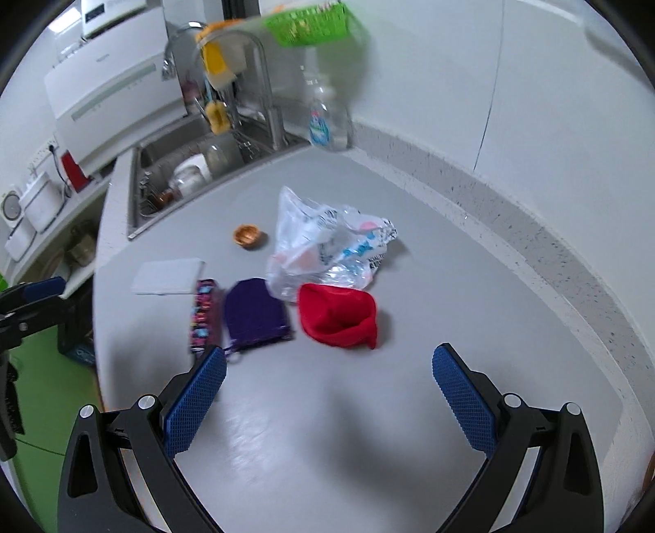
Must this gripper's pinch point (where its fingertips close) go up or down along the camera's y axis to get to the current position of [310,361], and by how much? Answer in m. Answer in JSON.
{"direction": "down", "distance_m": 0.037}

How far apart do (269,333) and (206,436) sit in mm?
118

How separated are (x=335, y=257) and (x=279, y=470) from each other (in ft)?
0.677

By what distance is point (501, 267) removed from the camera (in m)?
0.261

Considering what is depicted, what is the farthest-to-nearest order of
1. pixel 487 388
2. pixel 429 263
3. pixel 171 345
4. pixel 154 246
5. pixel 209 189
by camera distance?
pixel 209 189 → pixel 154 246 → pixel 429 263 → pixel 171 345 → pixel 487 388

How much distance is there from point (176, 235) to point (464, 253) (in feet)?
1.324

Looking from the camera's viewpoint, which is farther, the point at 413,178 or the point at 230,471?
the point at 413,178

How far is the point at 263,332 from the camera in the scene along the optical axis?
0.723ft

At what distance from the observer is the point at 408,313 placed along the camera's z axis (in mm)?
237

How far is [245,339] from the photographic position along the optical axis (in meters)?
0.216

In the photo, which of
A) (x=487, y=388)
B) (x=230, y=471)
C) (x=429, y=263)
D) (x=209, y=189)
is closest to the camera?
(x=487, y=388)

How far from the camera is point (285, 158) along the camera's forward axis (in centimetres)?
43.2

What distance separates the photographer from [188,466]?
0.155 meters

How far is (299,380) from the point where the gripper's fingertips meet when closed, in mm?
97

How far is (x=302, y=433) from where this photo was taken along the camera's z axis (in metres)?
0.179

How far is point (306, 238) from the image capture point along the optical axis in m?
0.262

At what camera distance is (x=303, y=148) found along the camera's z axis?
45.4 centimetres

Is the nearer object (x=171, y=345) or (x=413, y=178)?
(x=171, y=345)

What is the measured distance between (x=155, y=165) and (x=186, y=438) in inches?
29.51

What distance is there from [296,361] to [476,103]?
0.355 m

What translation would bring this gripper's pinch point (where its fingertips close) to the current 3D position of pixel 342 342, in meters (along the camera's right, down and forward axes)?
(0.009, 0.014, 0.069)

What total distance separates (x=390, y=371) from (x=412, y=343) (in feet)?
0.112

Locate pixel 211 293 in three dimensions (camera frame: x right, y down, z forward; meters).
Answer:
(-0.123, 0.015, 0.240)

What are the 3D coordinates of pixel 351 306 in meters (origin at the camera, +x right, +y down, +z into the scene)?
(0.017, 0.021, 0.192)

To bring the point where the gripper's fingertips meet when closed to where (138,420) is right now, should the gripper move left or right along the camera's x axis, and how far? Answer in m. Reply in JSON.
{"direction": "left", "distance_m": 0.061}

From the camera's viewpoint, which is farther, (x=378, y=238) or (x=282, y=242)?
(x=282, y=242)

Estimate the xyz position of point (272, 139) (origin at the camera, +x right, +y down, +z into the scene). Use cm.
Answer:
(-11.9, -28.9, 45.5)
